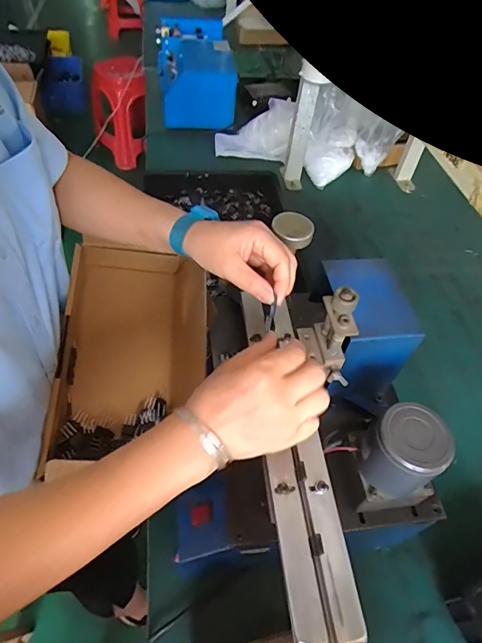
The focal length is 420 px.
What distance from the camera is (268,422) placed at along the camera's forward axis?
0.334 metres

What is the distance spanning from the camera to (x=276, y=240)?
1.404 feet

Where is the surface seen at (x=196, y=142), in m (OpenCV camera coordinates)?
(-0.160, -0.639, 1.503)

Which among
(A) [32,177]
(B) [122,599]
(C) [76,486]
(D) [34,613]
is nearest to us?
(C) [76,486]

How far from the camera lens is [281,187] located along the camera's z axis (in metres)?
1.220

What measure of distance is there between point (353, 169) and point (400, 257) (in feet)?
1.492

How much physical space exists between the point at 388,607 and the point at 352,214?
0.984 metres

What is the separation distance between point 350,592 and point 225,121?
1.463 m

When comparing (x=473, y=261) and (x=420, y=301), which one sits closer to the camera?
(x=420, y=301)

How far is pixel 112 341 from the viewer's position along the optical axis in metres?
0.623

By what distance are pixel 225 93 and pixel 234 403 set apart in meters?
1.356

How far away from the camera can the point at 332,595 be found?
33.4 cm

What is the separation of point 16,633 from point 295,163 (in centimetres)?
145.4

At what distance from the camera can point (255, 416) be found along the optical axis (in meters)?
0.331

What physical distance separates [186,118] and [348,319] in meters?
1.253

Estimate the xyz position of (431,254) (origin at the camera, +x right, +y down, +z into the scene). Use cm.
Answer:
(52.7, -18.6, 116.2)

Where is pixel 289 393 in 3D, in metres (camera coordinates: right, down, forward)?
(0.039, 0.058, 0.337)

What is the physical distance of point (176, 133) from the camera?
1474mm

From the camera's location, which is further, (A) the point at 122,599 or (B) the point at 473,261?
(B) the point at 473,261

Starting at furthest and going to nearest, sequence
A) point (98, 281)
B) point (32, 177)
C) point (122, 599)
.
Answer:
point (122, 599), point (98, 281), point (32, 177)

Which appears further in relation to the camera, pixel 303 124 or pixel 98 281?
pixel 303 124

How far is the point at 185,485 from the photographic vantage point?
33.2cm

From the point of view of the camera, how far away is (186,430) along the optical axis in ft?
1.101
